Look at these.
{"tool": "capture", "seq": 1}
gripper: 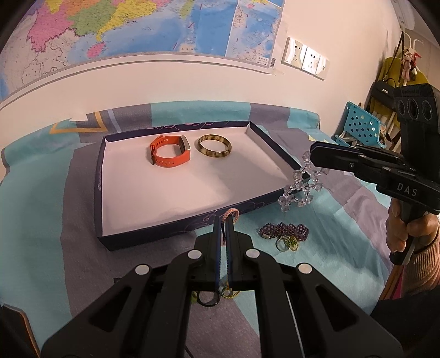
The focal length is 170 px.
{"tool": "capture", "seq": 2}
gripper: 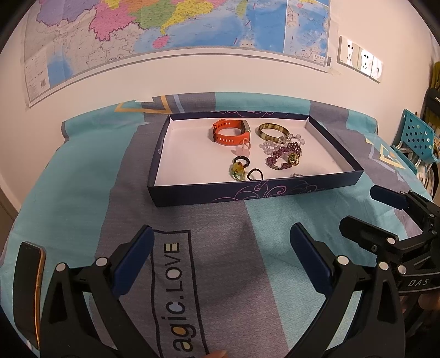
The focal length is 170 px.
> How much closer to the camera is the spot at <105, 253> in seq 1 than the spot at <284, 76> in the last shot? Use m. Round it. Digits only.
0.21
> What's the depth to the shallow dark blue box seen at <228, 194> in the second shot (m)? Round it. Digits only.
0.18
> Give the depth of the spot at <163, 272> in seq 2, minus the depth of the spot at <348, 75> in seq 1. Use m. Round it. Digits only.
-0.39
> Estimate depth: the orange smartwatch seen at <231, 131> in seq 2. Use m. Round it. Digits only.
0.30
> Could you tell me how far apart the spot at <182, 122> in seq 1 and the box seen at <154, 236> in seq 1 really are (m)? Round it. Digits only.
0.27
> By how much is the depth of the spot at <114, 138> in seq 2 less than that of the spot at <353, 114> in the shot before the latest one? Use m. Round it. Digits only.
0.37
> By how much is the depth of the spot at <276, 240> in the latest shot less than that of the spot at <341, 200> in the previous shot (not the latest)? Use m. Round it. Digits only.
0.11
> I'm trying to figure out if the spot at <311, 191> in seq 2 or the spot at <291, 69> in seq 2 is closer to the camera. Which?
spot at <311, 191> in seq 2
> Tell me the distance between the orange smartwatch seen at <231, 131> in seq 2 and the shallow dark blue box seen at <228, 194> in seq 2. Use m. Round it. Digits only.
0.16
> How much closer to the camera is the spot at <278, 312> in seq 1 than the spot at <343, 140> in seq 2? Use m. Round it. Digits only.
0.27
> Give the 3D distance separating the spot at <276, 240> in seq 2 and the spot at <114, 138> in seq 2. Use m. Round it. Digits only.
0.34
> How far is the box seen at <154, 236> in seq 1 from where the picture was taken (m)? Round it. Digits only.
0.15
